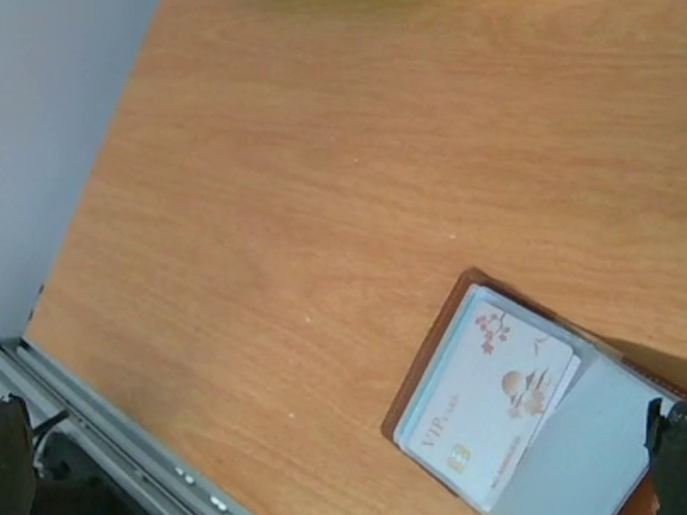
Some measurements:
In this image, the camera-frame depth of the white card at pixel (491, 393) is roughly 34 centimetres.
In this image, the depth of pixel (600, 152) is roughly 34 centimetres.
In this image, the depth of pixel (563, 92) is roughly 37 centimetres.
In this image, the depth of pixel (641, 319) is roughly 31 centimetres.
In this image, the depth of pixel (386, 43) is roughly 46 centimetres.
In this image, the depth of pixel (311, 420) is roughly 42 centimetres.
